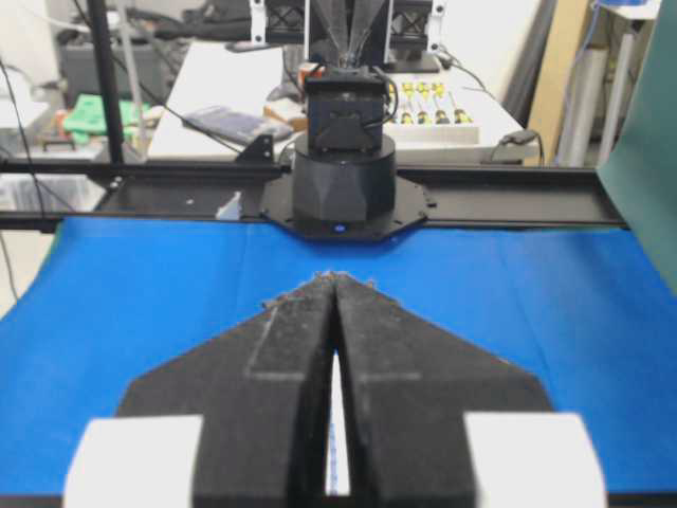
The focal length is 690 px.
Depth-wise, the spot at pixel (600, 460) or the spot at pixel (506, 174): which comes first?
spot at pixel (600, 460)
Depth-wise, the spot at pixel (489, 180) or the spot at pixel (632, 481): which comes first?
spot at pixel (632, 481)
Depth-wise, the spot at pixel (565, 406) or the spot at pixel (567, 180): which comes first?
spot at pixel (565, 406)
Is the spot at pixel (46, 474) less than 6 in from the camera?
yes
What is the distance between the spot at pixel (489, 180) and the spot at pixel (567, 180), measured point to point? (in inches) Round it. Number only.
4
